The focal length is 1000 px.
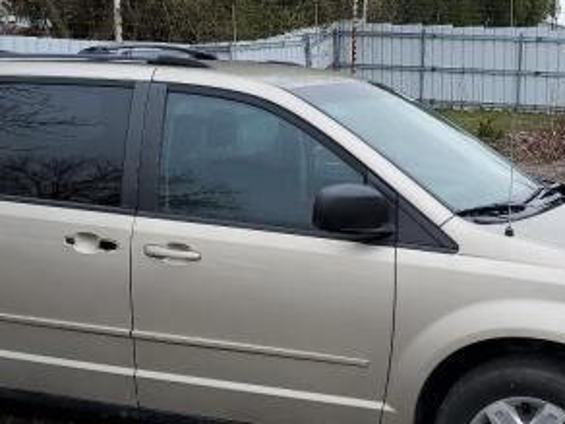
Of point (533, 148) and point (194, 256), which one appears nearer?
point (194, 256)

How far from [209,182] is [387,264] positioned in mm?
844

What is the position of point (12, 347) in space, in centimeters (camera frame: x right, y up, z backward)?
(-121, -61, -443)

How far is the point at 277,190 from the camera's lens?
4.00 metres

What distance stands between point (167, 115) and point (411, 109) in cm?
124

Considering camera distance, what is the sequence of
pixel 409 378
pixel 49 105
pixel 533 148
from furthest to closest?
pixel 533 148, pixel 49 105, pixel 409 378

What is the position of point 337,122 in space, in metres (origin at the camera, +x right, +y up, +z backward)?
(0.22, 0.35, -4.02)

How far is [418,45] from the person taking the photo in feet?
87.3

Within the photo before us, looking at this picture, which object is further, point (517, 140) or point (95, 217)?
point (517, 140)

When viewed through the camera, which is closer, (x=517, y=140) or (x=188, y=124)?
(x=188, y=124)

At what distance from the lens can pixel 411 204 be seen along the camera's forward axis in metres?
3.80

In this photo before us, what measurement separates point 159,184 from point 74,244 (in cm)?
45

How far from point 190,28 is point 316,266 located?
61.9 feet

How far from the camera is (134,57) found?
179 inches

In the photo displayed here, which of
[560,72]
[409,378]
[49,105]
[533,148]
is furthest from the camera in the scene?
[560,72]

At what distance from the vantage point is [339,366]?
3.82 meters

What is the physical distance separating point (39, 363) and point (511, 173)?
2.32 meters

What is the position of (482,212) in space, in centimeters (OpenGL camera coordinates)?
(78, 0, -395)

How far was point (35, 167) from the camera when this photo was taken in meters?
4.40

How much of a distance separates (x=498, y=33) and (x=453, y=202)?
22.9 m

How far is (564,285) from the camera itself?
3544 mm

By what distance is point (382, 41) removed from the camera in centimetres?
2698

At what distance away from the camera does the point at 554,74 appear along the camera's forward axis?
25579 millimetres
